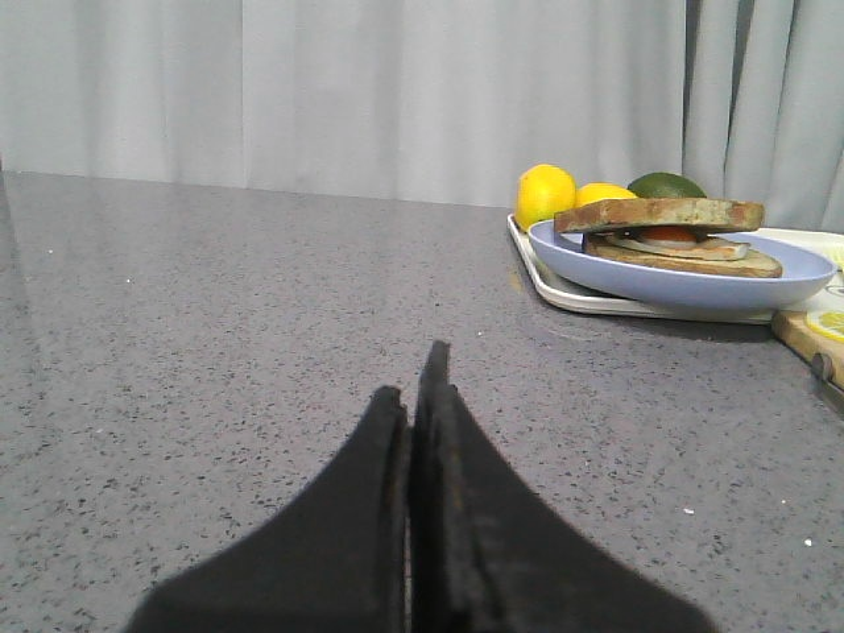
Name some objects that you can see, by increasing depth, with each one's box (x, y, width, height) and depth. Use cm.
- wooden cutting board: [761, 229, 83, 159]; 42.9 cm
- white tray: [508, 215, 336, 109]; 48.2 cm
- sandwich: [554, 198, 228, 80]; 49.3 cm
- light blue plate: [529, 220, 308, 93]; 49.5 cm
- yellow lemon: [514, 164, 62, 67]; 63.4 cm
- yellow lemon: [575, 182, 62, 25]; 64.5 cm

